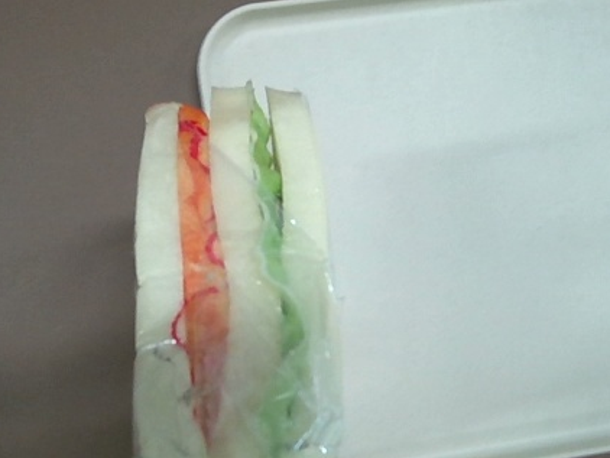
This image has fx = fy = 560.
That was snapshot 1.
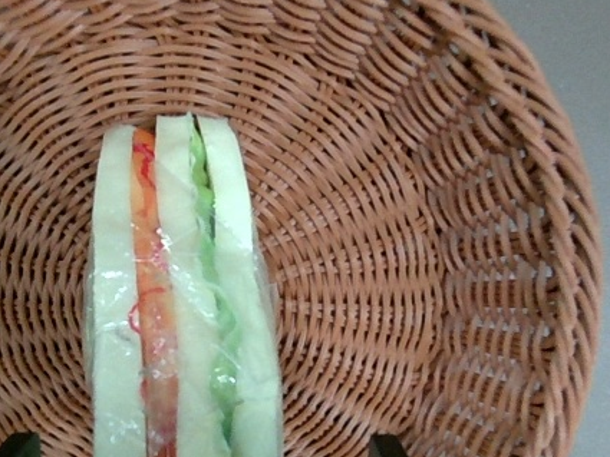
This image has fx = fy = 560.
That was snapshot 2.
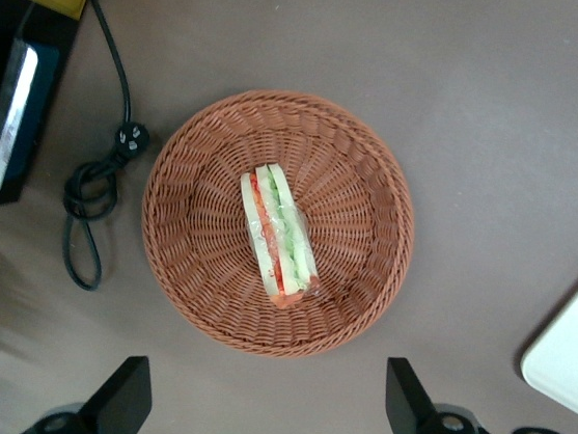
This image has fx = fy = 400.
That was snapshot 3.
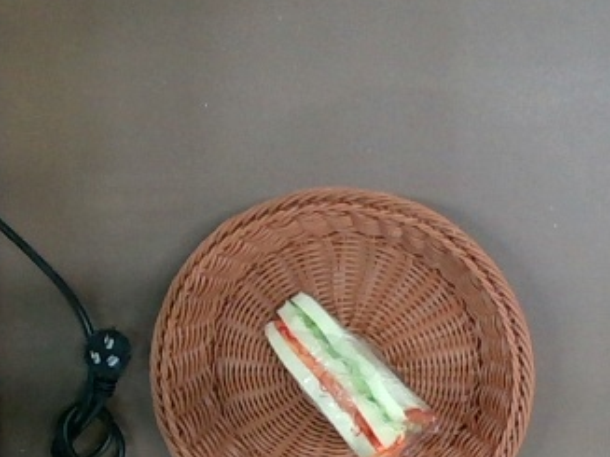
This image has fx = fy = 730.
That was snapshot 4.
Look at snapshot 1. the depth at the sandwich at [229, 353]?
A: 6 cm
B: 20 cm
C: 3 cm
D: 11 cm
D
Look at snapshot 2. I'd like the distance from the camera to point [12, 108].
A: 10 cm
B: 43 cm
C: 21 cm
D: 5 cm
C
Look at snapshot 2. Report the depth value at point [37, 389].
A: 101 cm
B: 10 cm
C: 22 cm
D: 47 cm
C
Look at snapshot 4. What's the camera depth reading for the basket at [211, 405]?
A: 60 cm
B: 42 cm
A
